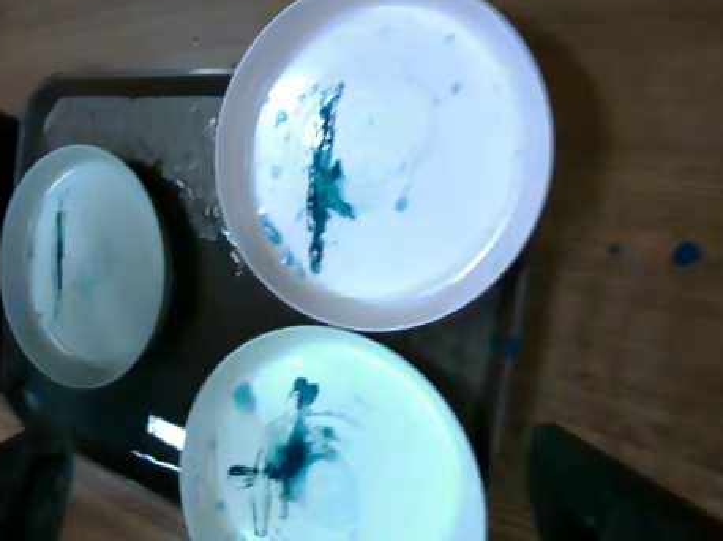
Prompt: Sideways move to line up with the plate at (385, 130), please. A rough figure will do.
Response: 5 centimeters to the right.

